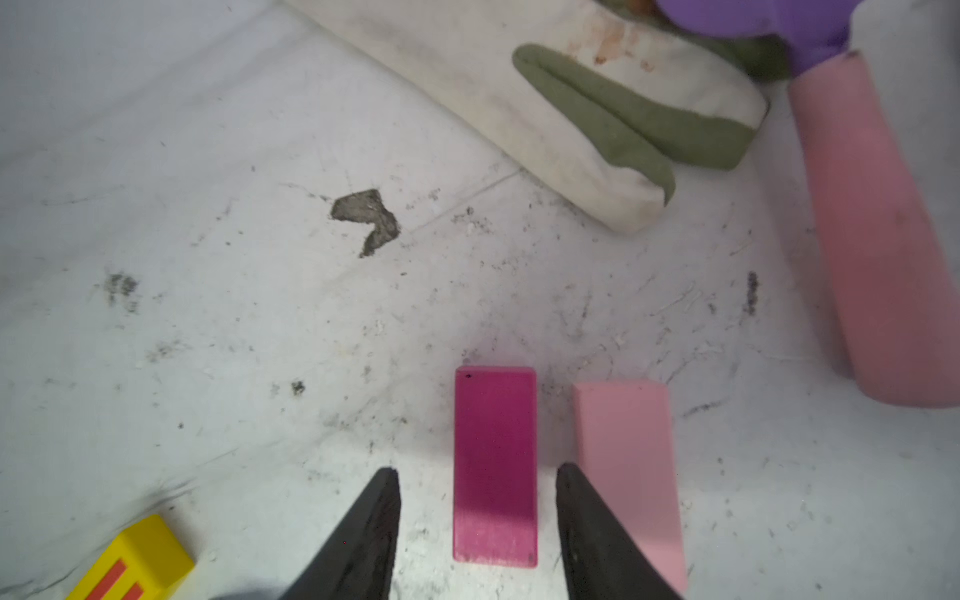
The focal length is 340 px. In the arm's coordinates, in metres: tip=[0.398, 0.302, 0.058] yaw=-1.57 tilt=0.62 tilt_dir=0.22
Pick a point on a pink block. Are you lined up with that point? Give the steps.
Pink block: at (495, 428)
Spot straight below the gripper: (481, 454)
Error right in the image ~ 0.005 m
Error up in the image ~ 0.009 m
Image right, in the arm's axes = (cos(yaw), sin(yaw)) = (cos(-1.57), sin(-1.57)) = (0.001, -1.000)
Image up, in the arm's axes = (-sin(yaw), cos(yaw)) = (1.000, 0.001)
Move = error right * image right + error up * image up = 0.005 * (0.001, -1.000) + 0.009 * (1.000, 0.001) = (0.009, -0.005) m
Target = tip + move = (0.398, 0.302) + (0.009, -0.005) = (0.407, 0.297) m
Distance to move = sqrt(0.009**2 + (-0.005)**2) = 0.010 m
Lined up (within 0.02 m)? 0.010 < 0.02, so yes
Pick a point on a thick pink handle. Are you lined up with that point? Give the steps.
Thick pink handle: at (831, 96)
Spot straight below the gripper: (481, 454)
Error right in the image ~ 0.110 m
Error up in the image ~ 0.105 m
Image right, in the arm's axes = (cos(yaw), sin(yaw)) = (cos(-1.57), sin(-1.57)) = (0.001, -1.000)
Image up, in the arm's axes = (-sin(yaw), cos(yaw)) = (1.000, 0.001)
Move = error right * image right + error up * image up = 0.110 * (0.001, -1.000) + 0.105 * (1.000, 0.001) = (0.105, -0.110) m
Target = tip + move = (0.398, 0.302) + (0.105, -0.110) = (0.503, 0.192) m
Distance to move = sqrt(0.105**2 + (-0.110)**2) = 0.152 m
Lined up (within 0.02 m)? 0.152 >= 0.02, so no
